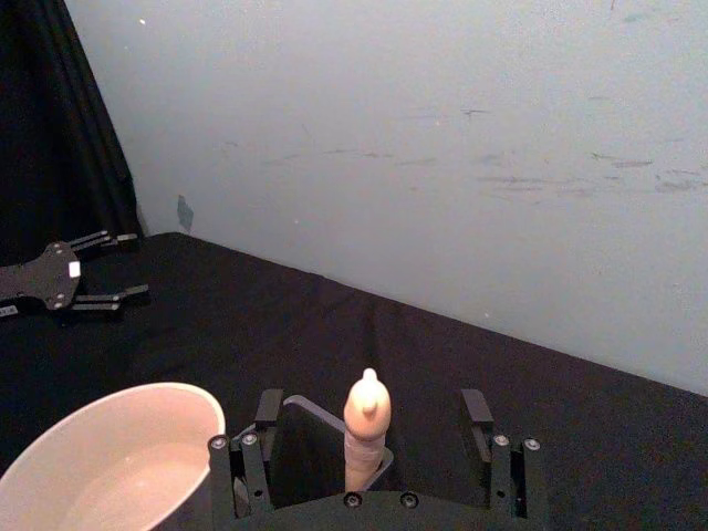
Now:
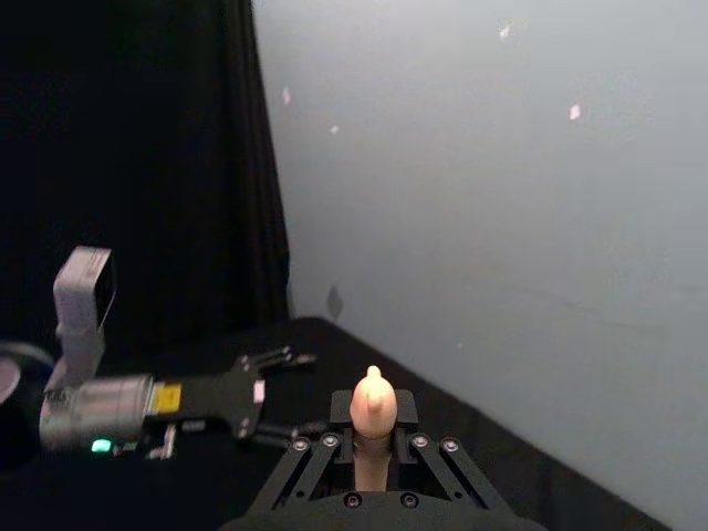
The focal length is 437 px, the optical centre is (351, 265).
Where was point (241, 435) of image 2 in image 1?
[56, 307]
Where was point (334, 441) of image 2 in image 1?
on the gripper
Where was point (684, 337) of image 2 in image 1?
[450, 161]
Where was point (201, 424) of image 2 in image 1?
[12, 309]
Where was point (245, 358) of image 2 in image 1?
[57, 245]
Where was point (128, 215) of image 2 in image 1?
out of view
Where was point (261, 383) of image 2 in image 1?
[77, 262]
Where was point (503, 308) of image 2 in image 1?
[323, 174]
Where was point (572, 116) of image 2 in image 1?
out of view
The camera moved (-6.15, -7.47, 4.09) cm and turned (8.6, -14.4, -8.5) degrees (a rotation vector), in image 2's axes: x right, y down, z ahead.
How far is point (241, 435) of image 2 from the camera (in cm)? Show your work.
Same point in image 1: (56, 307)
Lens distortion: small
Corrected for the turn = (56, 307) rotated by (-8.6, 14.4, 8.5) degrees = (184, 333)
Parallax in y = 333 - 435 = -102 px
Pixels from centre = 333 - 265 = 68 px
Depth = (focal length * move down - pixels from centre * move ahead) / parallax = (437 * (-7.47) - 68 * 4.09) / (-102) = (-3264.39 - 278.12) / (-102) = -3542.51 / (-102) = 34.7 cm
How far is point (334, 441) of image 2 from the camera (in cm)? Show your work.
Same point in image 1: it moves with the camera, so can't triangulate
Depth ≈ 13.5 cm
